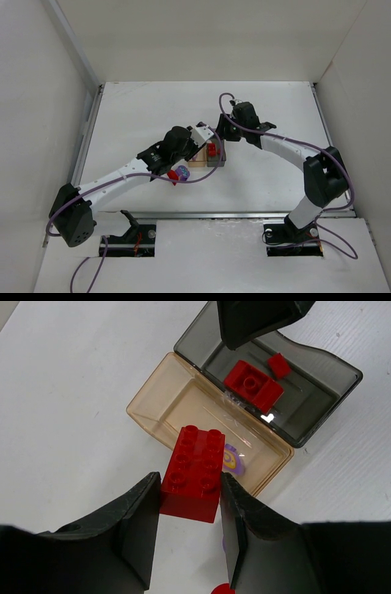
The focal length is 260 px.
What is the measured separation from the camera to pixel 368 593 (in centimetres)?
2.8

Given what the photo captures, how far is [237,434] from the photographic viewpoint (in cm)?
30.0

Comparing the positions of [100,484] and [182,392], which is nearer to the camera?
[182,392]

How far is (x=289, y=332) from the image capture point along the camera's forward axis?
0.290 meters

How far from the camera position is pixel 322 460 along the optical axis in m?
0.267

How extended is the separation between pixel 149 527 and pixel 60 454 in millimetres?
332

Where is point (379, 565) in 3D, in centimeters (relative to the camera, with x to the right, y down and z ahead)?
(2.2, 1.4, 3.0)

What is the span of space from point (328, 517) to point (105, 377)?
33.3cm

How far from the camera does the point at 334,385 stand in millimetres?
257

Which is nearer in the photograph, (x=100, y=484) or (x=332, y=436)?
(x=332, y=436)

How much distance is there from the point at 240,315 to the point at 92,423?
0.284 m

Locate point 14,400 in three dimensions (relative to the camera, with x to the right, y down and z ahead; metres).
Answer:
(-0.302, -0.079, 0.438)

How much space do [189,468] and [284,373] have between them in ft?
0.618

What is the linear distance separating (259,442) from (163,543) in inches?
6.62

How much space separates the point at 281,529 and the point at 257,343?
0.902 ft

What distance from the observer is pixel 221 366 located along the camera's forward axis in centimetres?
31.3

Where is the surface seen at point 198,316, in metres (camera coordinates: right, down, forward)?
(0.003, -0.130, 0.259)

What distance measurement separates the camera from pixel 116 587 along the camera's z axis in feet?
0.238

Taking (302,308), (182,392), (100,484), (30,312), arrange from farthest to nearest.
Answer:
(30,312)
(100,484)
(182,392)
(302,308)

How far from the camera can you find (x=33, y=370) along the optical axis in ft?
1.402

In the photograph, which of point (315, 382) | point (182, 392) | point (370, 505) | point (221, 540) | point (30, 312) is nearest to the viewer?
point (370, 505)

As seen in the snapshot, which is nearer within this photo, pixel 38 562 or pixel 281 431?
pixel 38 562

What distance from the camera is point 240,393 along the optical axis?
277 mm
